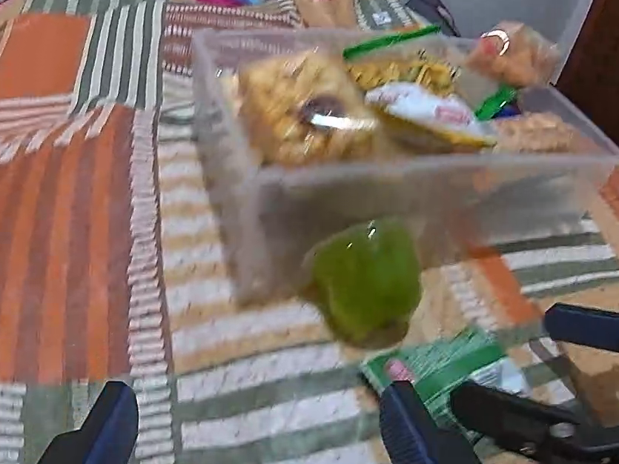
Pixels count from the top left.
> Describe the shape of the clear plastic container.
Rectangular, open-topped box
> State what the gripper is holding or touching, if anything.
The gripper doesn't appear to be holding anything.
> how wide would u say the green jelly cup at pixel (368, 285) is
0.048 metres
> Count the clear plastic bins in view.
One
